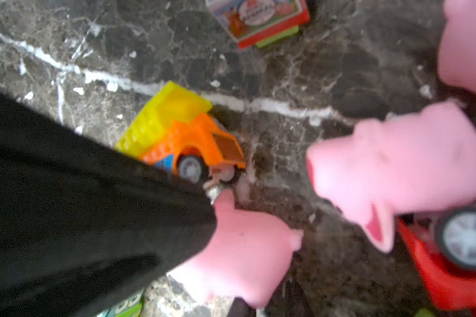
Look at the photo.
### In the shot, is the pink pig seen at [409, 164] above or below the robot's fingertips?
above

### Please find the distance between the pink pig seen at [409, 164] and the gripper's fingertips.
69 mm

